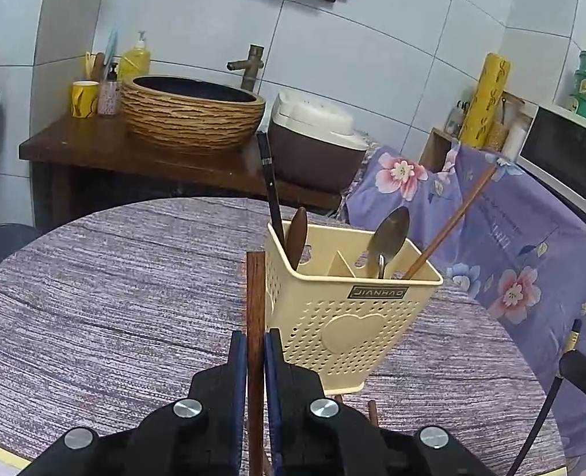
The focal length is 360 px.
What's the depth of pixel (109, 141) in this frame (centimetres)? 76.2 cm.
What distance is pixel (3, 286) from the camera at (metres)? 0.294 m.
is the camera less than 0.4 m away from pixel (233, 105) No.
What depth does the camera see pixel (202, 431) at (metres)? 0.070 m.
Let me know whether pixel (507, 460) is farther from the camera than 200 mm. Yes.
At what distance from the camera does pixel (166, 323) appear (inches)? 13.8 in.
